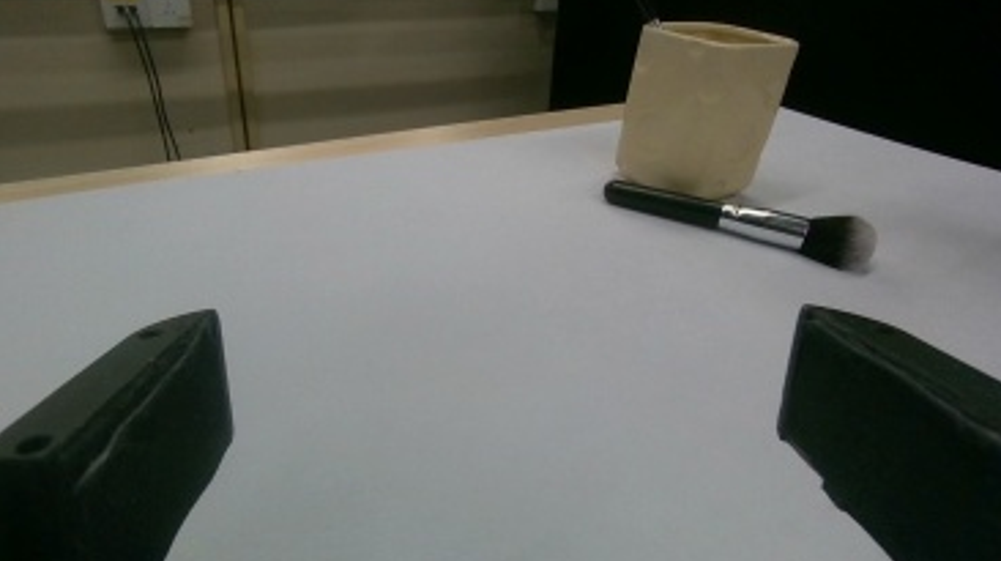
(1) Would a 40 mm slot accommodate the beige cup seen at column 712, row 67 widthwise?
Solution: no
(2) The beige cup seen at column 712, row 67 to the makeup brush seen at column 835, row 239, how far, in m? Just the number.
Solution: 0.129
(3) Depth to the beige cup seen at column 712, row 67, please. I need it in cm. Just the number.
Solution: 36.8
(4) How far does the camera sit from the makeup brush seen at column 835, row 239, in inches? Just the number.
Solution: 13.9
